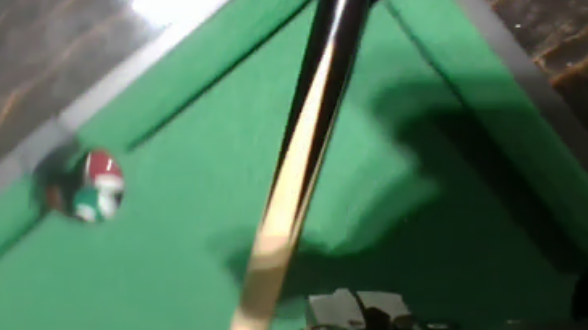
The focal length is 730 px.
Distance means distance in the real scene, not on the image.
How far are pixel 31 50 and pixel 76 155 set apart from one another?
77 millimetres

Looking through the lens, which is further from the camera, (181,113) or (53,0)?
(53,0)

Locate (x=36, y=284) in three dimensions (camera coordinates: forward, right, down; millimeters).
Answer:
(312, -112, 52)

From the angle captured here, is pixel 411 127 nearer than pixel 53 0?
Yes

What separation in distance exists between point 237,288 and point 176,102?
0.085 m

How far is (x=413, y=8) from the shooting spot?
28.2 centimetres

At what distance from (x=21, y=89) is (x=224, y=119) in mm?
120

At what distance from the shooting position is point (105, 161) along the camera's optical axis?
1.070ft

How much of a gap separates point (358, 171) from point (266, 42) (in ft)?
0.215

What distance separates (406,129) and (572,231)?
0.245ft

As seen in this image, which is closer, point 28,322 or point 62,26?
point 28,322

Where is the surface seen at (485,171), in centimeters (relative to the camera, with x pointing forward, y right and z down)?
(30.7, 7.8, 0.3)

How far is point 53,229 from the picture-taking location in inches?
12.16

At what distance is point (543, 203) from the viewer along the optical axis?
0.988 ft

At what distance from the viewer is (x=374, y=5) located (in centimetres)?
29.7

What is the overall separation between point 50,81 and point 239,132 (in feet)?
0.373

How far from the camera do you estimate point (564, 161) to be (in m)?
0.289

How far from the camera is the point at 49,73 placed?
35.3cm

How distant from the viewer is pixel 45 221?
1.010 ft

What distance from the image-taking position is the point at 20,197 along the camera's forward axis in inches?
11.44

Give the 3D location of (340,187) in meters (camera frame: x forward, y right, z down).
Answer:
(0.307, 0.019, 0.009)
